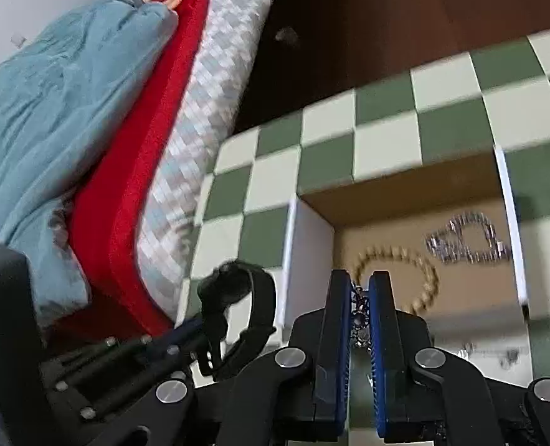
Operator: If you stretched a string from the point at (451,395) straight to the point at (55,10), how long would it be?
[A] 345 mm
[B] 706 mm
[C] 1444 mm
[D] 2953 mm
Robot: [D]
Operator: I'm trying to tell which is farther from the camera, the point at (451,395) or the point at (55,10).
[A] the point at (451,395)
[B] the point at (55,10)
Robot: [B]
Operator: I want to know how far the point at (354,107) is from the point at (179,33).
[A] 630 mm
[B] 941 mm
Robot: [A]
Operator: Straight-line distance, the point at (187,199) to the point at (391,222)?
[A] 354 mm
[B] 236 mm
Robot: [A]
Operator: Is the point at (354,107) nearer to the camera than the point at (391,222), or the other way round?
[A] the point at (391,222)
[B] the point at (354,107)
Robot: [A]
